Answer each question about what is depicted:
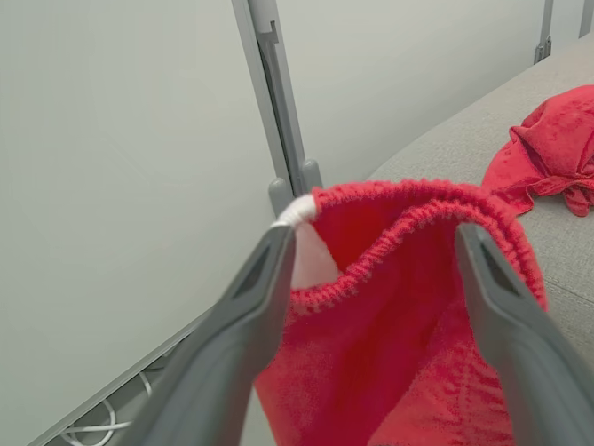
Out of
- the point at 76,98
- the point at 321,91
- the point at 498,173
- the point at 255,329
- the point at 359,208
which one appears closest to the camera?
the point at 255,329

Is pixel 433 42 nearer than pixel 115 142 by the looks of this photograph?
No

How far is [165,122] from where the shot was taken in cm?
64.2

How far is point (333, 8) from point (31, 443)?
81.0cm

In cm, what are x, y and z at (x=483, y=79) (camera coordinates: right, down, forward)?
(53.1, -41.4, 114.7)

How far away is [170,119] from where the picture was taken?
2.121 ft

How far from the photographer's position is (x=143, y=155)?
641 mm

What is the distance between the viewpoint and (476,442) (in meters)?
0.106

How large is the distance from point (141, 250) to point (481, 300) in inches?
26.21

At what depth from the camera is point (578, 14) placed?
1179 millimetres

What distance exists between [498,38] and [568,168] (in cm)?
93.5

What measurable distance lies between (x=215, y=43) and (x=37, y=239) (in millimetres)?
342

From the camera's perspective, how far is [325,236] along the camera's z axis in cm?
11.3

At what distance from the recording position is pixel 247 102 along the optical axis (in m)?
0.713

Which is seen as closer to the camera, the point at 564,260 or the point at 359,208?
the point at 359,208

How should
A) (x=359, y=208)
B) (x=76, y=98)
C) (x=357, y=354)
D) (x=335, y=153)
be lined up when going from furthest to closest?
(x=335, y=153)
(x=76, y=98)
(x=357, y=354)
(x=359, y=208)

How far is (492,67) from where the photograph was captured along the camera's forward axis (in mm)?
1152

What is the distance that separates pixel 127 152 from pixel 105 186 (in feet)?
0.171

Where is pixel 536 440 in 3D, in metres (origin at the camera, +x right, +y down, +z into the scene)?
(0.033, 0.030, 0.055)

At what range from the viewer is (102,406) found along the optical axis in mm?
791

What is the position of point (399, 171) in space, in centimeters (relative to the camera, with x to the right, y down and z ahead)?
(13.6, -6.9, 55.6)

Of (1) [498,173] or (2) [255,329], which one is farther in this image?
(1) [498,173]
